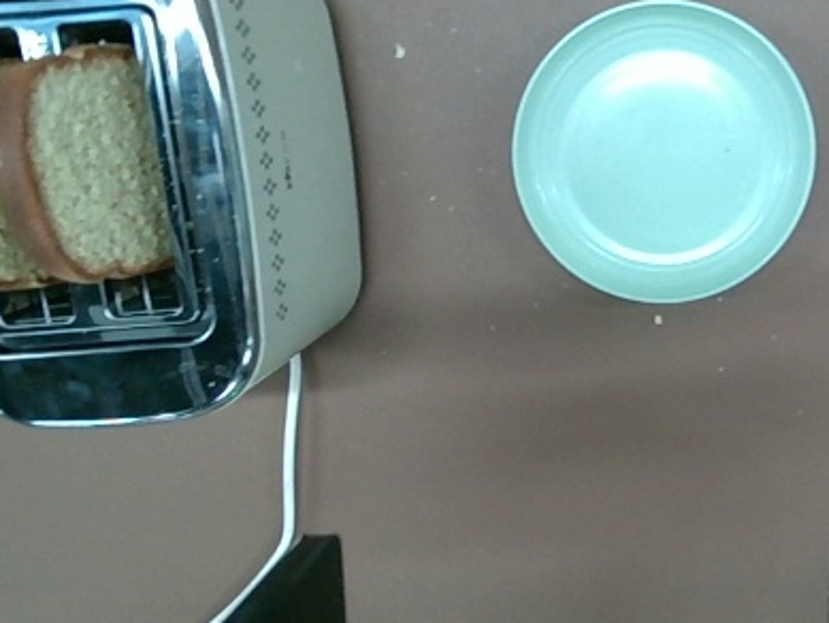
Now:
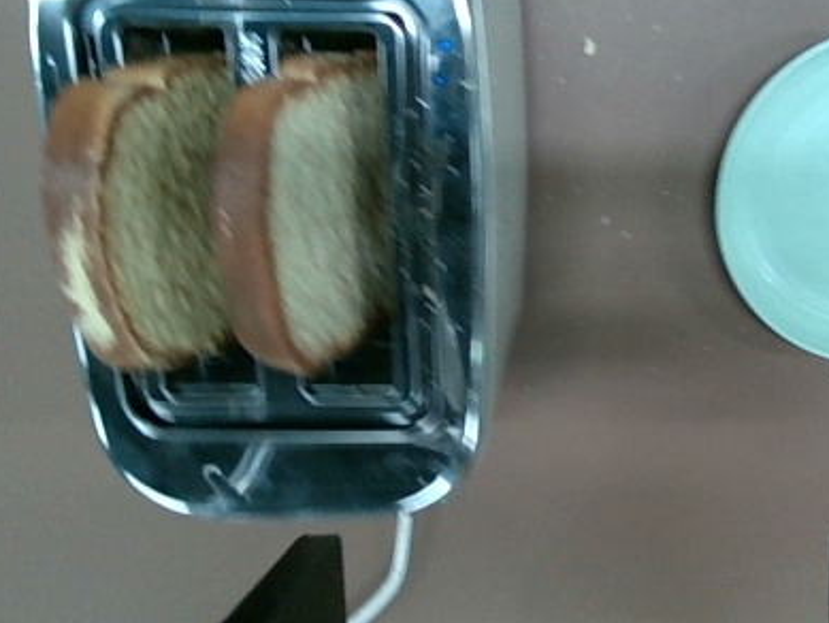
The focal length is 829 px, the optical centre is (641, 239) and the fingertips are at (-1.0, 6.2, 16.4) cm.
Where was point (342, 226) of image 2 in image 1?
[122, 173]
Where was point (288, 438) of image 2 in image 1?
[97, 351]
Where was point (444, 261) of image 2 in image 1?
[201, 194]
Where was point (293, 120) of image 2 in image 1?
[57, 84]
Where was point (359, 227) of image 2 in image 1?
[142, 177]
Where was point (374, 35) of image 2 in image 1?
[130, 24]
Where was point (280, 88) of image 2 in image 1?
[46, 61]
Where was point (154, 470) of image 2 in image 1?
out of view
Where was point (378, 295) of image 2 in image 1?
[167, 234]
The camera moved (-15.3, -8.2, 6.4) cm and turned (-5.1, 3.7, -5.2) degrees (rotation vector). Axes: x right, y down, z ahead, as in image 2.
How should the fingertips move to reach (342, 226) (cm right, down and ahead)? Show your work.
Same point in image 1: (122, 173)
Lens distortion: small
Corrected for the turn = (122, 173) rotated by (5.1, -3.7, 5.2) degrees = (48, 41)
Parallax in x = 48 - 342 = -294 px
Pixels from centre = 48 - 641 = -593 px
Depth = (focal length · move right - pixels from centre · move ahead) / parallax = (829 · (-15.3) - (-593) · 6.4) / (-294) = (-12683.7 - (-3795.2)) / (-294) = -8888.5 / (-294) = 30.2 cm
Right of the camera = (x - centre x) · depth / focal length = (342 - 641) · 30.2 / 829 = -10.9 cm
Down from the camera = (y - centre y) · depth / focal length = (226 - 239) · 30.2 / 829 = -0.5 cm
Offset = (right, down, depth) - fingertips = (-10.9, -0.5, 30.2) - (-1.0, 6.2, 16.4) = (-9.9, -6.7, 13.8) cm
Would closing now pinch that exact spot? no
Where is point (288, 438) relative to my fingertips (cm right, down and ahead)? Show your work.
Same point in image 1: (97, 351)
Lens distortion: small
Corrected for the turn = (97, 351) rotated by (5.1, -3.7, 5.2) degrees = (15, 226)
Parallax in x = 15 - 288 = -273 px
Pixels from centre = 15 - 641 = -626 px
Depth = (focal length · move right - pixels from centre · move ahead) / parallax = (829 · (-15.3) - (-626) · 6.4) / (-273) = (-12683.7 - (-4006.4)) / (-273) = -8677.3 / (-273) = 31.8 cm
Right of the camera ≈ -13.7 cm
Down from the camera ≈ 7.7 cm
Offset = (right, down, depth) - fingertips = (-13.7, 7.7, 31.8) - (-1.0, 6.2, 16.4) = (-12.7, 1.5, 15.4) cm
Would closing now pinch that exact spot? no
